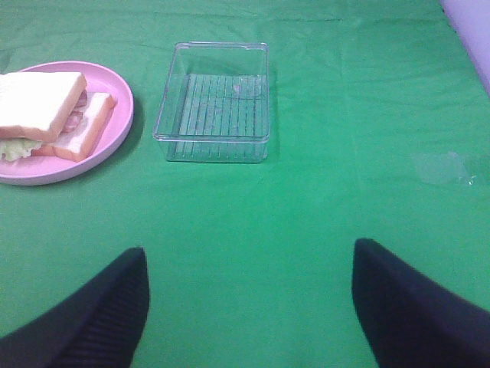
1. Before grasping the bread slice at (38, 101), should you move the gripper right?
No.
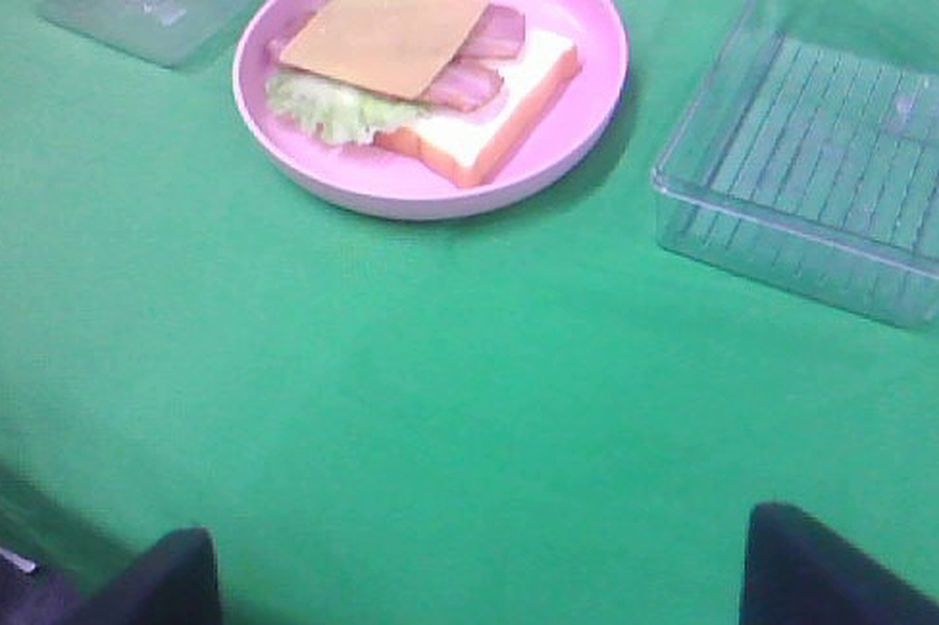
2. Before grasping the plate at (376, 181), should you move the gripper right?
No.
